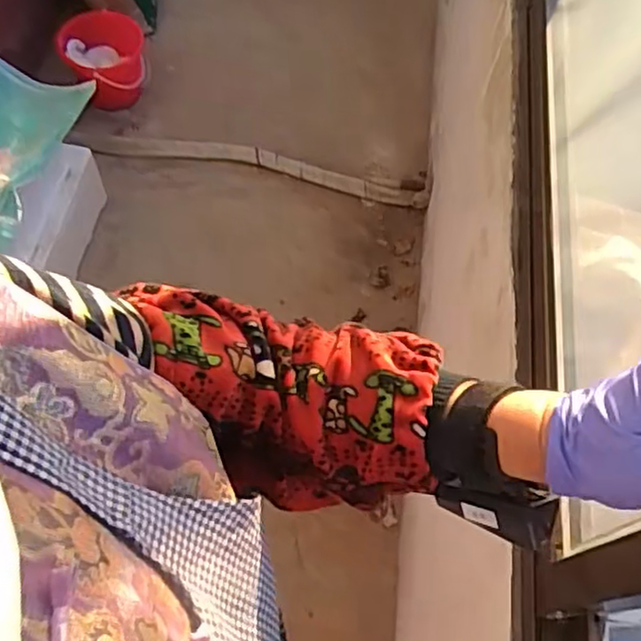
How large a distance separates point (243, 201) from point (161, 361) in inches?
59.97

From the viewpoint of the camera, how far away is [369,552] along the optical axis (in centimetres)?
142.9

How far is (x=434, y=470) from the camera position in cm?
40.0

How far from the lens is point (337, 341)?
43.1 cm

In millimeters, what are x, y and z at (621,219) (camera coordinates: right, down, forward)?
(569, -191, 1297)

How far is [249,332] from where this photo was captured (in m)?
0.429

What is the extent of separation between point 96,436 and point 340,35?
2.154 metres

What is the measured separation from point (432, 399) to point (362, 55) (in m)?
2.077

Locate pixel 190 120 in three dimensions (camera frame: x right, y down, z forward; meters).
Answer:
(-0.419, -0.644, 2.239)

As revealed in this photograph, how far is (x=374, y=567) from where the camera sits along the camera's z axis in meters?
1.413

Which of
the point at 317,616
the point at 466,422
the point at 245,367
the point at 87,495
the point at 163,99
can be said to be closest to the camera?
the point at 87,495

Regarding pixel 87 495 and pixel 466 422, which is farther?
pixel 466 422

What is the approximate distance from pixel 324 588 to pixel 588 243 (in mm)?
860

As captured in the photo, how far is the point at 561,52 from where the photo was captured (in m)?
0.939

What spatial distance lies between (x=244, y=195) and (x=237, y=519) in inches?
61.51

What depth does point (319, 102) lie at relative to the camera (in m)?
2.278

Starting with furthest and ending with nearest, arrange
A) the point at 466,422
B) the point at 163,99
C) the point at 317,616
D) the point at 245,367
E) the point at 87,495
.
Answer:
the point at 163,99 > the point at 317,616 > the point at 245,367 > the point at 466,422 > the point at 87,495

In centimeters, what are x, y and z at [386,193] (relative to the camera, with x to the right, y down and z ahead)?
(17.8, -34.2, 185.9)

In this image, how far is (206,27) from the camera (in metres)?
2.112

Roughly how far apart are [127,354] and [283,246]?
60.95 inches

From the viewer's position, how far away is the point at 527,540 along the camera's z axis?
15.23 inches

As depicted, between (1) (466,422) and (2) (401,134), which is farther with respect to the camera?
(2) (401,134)

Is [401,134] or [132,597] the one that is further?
[401,134]
